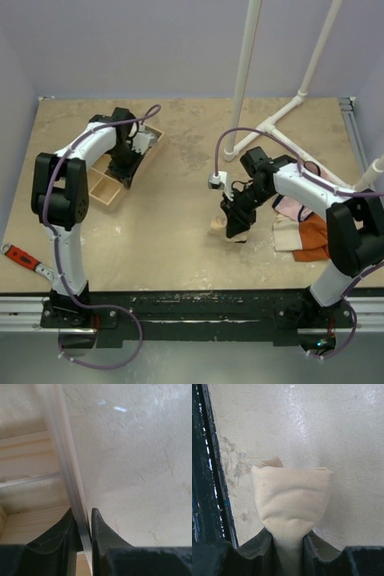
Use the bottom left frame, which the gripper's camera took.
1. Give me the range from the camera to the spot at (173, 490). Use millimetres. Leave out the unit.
180
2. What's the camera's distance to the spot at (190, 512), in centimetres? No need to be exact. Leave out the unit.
21
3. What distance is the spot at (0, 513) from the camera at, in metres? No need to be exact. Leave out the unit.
0.15
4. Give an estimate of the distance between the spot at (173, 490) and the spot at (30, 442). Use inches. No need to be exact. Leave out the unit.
6
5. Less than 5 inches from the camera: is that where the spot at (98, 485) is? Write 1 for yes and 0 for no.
0
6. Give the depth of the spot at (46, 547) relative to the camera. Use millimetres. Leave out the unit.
67
